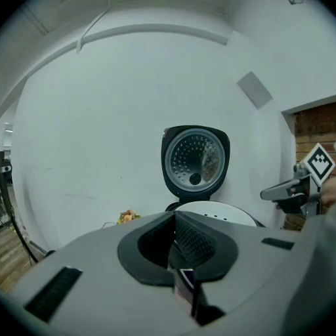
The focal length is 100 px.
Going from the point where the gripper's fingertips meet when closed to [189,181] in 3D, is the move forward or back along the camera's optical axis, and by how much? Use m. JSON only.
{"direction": "forward", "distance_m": 0.255}

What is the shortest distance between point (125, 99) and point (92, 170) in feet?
1.304

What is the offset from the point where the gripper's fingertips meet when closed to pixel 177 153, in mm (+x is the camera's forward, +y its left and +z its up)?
(229, -18, 100)

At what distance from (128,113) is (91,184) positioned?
0.414m

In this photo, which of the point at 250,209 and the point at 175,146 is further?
the point at 250,209

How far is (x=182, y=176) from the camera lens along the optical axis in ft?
1.182

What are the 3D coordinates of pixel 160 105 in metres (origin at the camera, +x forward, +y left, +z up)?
(0.441, 0.040, 0.311)

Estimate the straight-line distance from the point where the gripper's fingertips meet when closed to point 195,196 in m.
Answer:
0.277

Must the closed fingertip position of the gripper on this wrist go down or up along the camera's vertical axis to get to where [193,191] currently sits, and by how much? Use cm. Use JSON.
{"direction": "down", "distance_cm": 4.1}

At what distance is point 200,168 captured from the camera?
361mm

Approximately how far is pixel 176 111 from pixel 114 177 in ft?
1.469

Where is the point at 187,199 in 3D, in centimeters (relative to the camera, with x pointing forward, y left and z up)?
(36.3, -7.3, -12.2)

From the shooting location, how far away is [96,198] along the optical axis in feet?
1.507

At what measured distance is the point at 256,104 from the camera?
1.475 feet

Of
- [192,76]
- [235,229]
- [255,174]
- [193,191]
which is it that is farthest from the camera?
[255,174]

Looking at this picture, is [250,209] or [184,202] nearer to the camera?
[184,202]

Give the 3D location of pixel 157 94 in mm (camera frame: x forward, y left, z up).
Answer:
(433, 56, 376)

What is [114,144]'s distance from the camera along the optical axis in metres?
0.443

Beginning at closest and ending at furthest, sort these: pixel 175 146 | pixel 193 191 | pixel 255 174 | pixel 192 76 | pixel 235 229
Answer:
pixel 235 229 < pixel 175 146 < pixel 193 191 < pixel 192 76 < pixel 255 174

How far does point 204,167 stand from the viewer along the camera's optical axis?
1.187 feet

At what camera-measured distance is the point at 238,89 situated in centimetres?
45.7

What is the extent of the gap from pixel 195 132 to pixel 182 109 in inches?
8.47

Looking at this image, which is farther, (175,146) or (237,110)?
(237,110)

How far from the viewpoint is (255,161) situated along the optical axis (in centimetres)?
51.2

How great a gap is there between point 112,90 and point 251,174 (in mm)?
964

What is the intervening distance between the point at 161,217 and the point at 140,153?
402 millimetres

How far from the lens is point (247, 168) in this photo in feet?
1.678
